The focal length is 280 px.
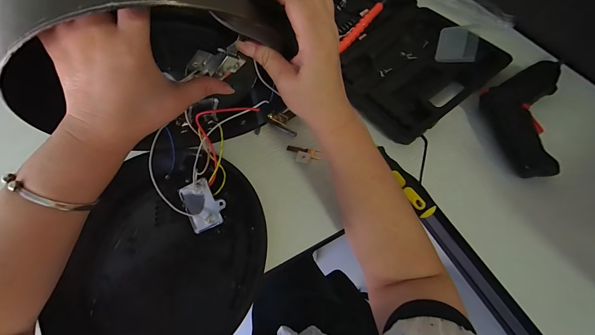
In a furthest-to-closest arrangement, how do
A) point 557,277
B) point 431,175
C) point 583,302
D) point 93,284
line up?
point 431,175 > point 93,284 > point 557,277 > point 583,302

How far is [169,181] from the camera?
0.389 m

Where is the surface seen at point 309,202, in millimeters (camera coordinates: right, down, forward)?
(16, 46, 362)

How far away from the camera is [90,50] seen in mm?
194

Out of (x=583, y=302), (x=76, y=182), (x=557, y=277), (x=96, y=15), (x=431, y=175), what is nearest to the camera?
(x=96, y=15)

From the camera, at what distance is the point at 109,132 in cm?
21.5

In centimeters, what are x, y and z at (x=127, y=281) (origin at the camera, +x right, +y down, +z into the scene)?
(-20.7, 13.9, 33.6)

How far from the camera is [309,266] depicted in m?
0.615

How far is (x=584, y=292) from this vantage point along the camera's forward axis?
0.886ft

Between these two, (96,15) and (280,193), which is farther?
(280,193)

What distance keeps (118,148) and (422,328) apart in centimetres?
28.8

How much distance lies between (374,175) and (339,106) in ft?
0.254

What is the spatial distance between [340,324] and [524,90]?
506mm

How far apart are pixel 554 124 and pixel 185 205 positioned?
2.177 ft

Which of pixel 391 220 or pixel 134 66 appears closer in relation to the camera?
pixel 134 66

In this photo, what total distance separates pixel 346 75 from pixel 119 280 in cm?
40.9

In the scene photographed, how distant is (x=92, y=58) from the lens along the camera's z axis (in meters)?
0.196

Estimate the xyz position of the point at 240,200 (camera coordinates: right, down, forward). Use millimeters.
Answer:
(-72, 42, 350)

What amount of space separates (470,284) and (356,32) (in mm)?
436

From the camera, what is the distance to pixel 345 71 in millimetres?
415

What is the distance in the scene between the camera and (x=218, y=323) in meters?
0.300

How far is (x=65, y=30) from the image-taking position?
192 millimetres

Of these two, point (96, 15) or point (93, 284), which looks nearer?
point (96, 15)
